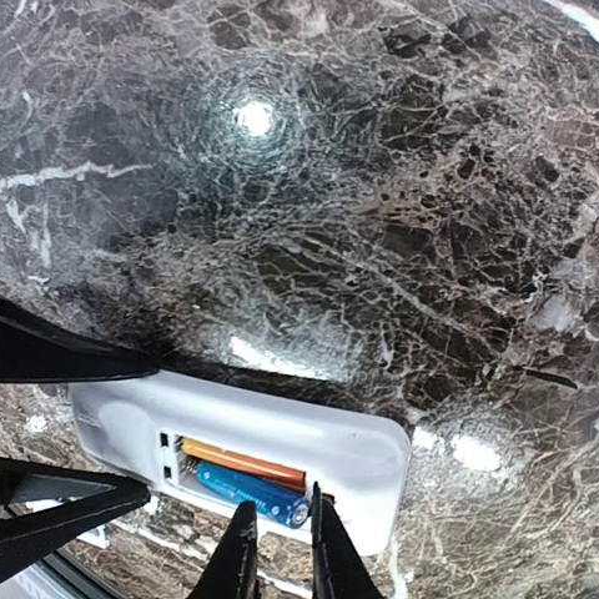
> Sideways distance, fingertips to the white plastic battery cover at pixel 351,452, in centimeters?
It's 1.9 cm to the right.
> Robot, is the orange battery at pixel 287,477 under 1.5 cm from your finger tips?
no
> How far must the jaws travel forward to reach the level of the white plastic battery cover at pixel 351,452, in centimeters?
2.2 cm or so.
